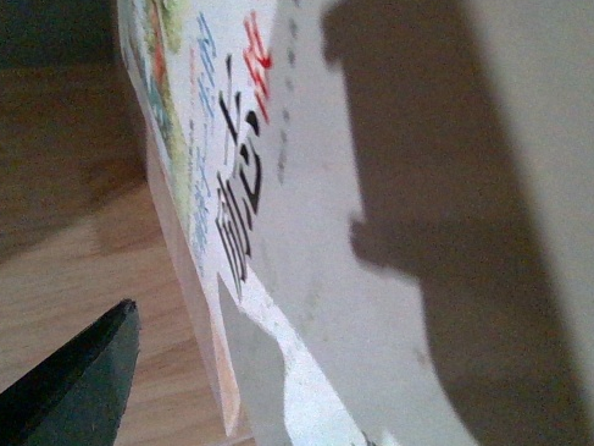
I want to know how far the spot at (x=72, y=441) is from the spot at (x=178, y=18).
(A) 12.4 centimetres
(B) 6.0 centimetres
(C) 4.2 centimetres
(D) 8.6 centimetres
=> (D)
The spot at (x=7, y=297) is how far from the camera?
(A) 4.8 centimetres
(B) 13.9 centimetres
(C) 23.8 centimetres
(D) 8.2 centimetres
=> (C)
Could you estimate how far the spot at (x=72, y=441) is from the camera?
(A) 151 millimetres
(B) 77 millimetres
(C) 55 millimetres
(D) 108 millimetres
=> (B)
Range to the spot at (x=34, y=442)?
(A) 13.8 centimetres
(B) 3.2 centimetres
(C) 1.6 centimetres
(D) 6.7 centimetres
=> (D)
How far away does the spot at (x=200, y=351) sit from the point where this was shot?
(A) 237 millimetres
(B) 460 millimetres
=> (A)
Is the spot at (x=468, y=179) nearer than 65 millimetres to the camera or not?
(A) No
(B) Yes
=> (B)
